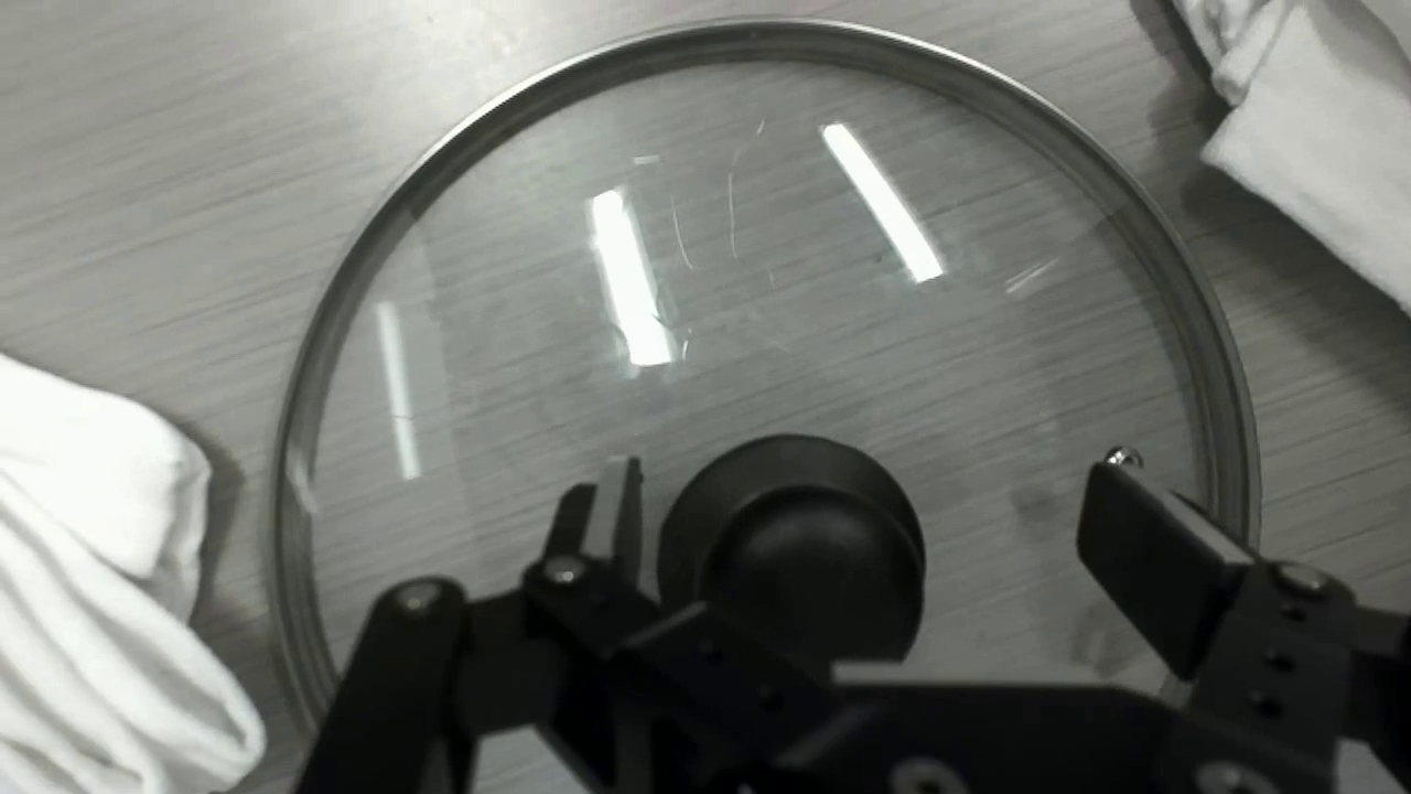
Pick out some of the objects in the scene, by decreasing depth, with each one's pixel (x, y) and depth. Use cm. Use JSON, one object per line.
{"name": "glass pot lid", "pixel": [675, 250], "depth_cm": 20.3}
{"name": "white cloth", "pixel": [1318, 125], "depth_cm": 18.5}
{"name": "white cloth", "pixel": [106, 687], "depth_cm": 17.7}

